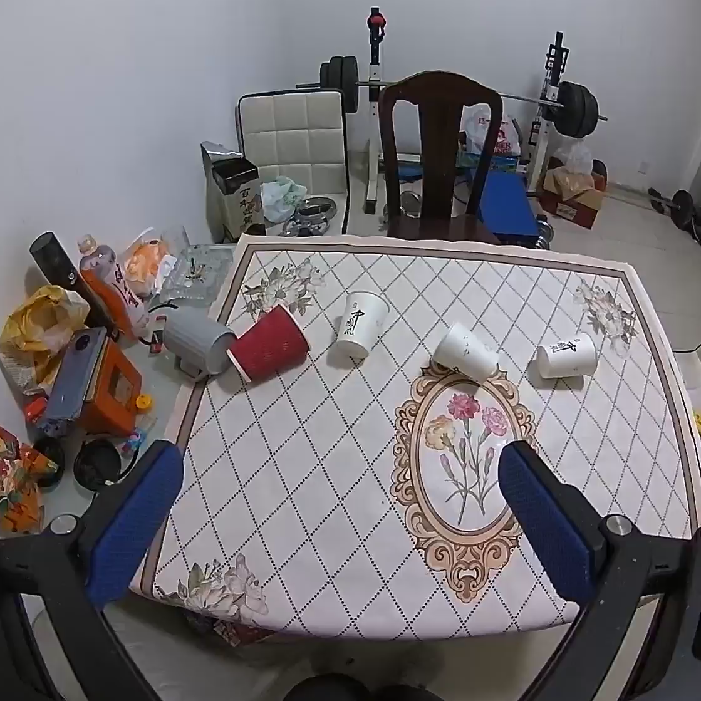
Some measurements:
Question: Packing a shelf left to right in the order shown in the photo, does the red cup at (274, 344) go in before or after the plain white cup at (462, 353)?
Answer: Before.

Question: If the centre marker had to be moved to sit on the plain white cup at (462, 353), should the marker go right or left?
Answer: Right.

